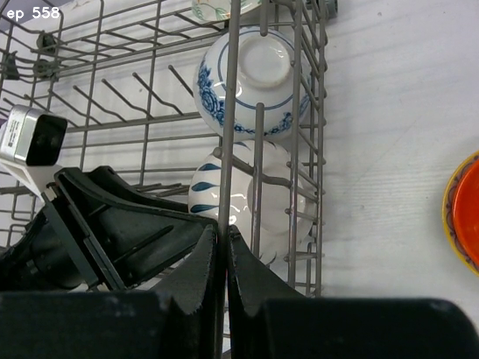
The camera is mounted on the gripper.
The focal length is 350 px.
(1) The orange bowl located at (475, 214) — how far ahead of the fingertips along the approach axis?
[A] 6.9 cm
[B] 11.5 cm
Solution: A
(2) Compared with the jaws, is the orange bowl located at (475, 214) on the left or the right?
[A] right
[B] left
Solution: A
